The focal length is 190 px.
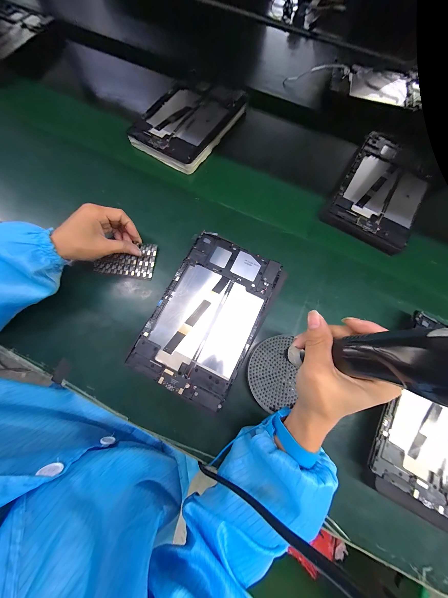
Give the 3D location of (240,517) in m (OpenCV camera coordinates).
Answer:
(0.017, 0.228, 0.197)

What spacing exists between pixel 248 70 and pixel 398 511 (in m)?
1.21

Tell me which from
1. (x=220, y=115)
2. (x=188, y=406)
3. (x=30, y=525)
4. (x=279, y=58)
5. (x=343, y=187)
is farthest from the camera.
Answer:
(x=279, y=58)

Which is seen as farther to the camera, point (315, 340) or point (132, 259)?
point (132, 259)

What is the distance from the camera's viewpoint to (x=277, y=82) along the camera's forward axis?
656 mm

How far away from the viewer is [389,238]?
1.113 feet

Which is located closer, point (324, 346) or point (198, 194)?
point (324, 346)

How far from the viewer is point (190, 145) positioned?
367 millimetres

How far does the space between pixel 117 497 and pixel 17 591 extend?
0.372 ft

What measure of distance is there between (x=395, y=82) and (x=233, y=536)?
0.89 metres

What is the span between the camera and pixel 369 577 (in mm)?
374

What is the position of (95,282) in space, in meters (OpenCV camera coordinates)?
(-0.216, -0.028, 0.320)

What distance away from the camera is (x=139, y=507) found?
0.23 meters

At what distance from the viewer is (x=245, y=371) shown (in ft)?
0.94

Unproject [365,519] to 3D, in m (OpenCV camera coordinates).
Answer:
(0.185, 0.288, 0.248)

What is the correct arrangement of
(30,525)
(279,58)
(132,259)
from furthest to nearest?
(279,58), (132,259), (30,525)

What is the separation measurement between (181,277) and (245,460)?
0.849ft

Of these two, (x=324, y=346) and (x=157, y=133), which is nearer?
(x=324, y=346)

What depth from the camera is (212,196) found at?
369 millimetres

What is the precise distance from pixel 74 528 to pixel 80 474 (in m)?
0.04

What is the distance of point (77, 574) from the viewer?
0.15m

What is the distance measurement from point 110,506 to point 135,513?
0.03 metres

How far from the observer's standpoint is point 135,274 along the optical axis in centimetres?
32.4
